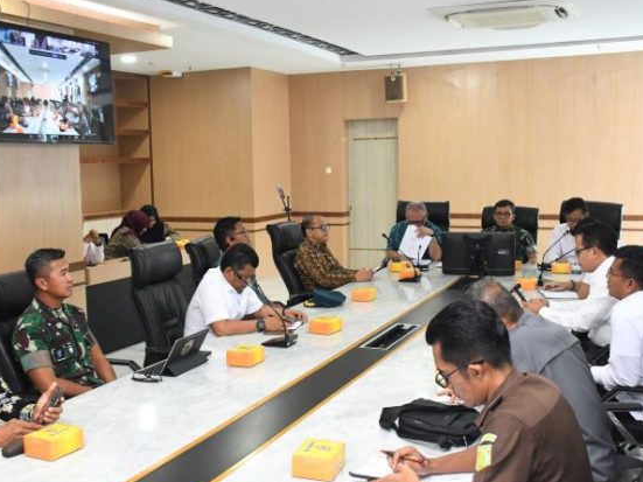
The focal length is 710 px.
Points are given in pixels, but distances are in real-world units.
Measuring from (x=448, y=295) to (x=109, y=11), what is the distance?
141 inches

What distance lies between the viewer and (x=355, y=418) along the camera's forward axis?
2.30 m

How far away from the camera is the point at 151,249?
3731mm

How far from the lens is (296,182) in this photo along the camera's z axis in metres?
9.53

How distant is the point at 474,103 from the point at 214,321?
5.95 metres

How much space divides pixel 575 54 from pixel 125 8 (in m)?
5.10

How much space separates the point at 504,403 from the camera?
1.54m

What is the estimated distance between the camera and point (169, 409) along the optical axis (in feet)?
7.91

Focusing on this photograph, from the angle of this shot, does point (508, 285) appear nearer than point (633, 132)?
Yes

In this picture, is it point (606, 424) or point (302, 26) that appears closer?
point (606, 424)

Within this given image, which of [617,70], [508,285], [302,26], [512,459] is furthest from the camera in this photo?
[617,70]

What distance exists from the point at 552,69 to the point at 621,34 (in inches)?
52.8

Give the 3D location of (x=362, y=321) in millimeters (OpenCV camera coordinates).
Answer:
(209, 412, 3653)

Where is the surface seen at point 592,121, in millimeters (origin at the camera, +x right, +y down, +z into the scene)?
(3036, -1335, 7976)

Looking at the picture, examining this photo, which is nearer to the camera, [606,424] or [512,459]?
[512,459]

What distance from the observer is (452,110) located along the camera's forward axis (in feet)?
28.2

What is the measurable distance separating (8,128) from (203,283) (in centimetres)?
196

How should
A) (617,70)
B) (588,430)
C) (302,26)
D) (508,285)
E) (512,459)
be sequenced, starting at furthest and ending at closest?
1. (617,70)
2. (302,26)
3. (508,285)
4. (588,430)
5. (512,459)

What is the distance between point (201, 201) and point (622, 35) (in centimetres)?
518

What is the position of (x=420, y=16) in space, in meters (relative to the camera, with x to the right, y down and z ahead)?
(0.80, -1.82, 5.75)

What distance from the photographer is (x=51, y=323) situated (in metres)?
2.97

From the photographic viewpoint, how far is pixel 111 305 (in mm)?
5566

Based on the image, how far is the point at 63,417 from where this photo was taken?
7.76 ft
